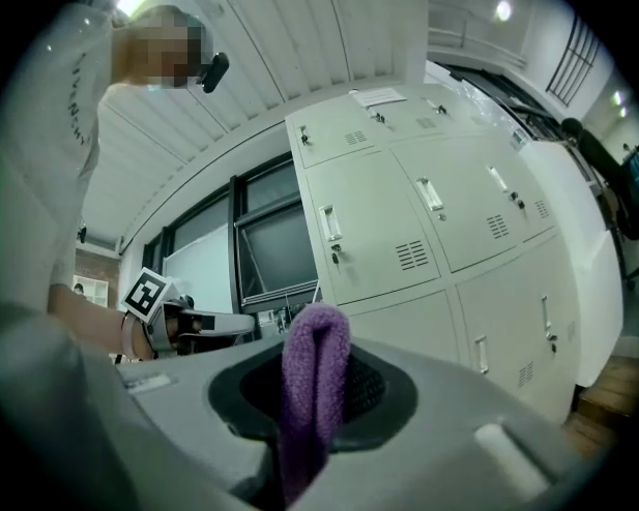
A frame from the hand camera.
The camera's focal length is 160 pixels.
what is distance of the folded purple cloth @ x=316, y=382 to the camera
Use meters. Around 0.068 m
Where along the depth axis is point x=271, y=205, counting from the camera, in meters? Around 1.396 m
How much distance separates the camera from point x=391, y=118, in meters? Around 0.463 m
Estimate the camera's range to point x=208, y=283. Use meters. Around 1.506 m
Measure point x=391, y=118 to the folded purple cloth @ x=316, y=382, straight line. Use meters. Around 0.776 m
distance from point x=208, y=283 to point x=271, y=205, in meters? Around 1.120 m
